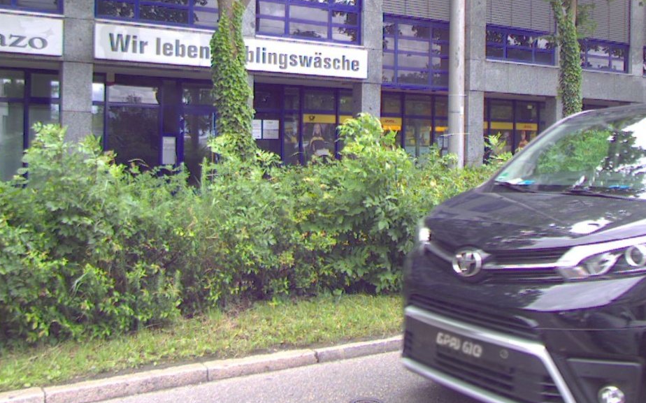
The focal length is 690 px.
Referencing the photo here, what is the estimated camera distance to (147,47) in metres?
14.6

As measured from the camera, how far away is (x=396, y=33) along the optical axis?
19168mm

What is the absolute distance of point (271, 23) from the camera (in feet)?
54.0

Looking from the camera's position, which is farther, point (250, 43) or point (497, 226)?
point (250, 43)

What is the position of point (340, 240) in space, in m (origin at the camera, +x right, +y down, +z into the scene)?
(0.16, 0.35, 6.55)

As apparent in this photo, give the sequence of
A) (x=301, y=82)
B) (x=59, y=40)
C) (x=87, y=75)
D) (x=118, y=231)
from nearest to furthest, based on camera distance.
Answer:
(x=118, y=231), (x=59, y=40), (x=87, y=75), (x=301, y=82)

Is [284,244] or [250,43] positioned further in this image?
[250,43]

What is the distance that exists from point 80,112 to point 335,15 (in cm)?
688

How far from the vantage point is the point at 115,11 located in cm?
1446

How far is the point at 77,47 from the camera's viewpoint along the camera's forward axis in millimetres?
13979

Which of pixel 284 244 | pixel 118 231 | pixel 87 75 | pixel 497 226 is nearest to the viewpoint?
pixel 497 226

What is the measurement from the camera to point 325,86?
2250 cm

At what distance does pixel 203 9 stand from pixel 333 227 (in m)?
10.5

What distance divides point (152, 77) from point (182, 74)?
0.84 meters

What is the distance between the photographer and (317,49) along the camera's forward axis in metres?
16.8

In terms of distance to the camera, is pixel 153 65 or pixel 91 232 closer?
pixel 91 232

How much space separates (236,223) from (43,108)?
1279 cm

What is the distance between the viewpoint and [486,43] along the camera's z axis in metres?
20.3

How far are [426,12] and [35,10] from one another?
1071 cm

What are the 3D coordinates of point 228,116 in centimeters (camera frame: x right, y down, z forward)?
(-158, -136, 1142)

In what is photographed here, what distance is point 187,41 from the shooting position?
15015mm

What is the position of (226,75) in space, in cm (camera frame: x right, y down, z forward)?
(-162, -203, 1134)

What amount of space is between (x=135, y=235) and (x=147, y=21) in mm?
10522
